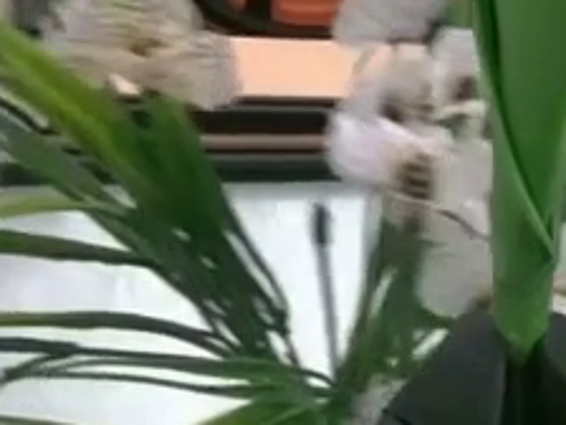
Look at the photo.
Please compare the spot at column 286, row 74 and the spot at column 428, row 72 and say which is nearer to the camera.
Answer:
spot at column 428, row 72
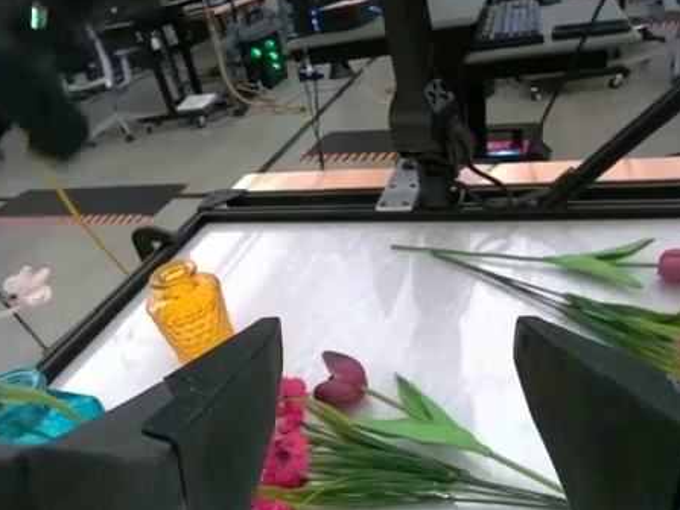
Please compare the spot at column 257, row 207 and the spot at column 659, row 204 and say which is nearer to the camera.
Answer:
spot at column 659, row 204
